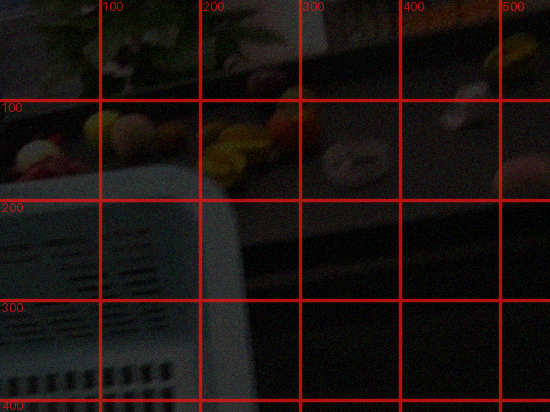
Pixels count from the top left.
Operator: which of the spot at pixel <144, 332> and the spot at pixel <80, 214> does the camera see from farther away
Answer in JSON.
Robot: {"estimate": "spot at pixel <144, 332>"}
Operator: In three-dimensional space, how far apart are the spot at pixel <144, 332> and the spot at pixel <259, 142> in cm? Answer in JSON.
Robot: {"estimate_cm": 75.8}
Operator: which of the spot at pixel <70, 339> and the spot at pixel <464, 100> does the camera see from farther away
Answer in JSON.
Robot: {"estimate": "spot at pixel <464, 100>"}
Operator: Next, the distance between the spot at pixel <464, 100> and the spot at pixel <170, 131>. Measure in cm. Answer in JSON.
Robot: {"estimate_cm": 53.2}
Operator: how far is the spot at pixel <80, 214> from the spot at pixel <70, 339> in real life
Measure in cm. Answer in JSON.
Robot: {"estimate_cm": 17.0}
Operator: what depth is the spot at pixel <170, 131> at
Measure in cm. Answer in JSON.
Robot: {"estimate_cm": 139.6}
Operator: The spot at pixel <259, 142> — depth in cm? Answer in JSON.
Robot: {"estimate_cm": 123.7}
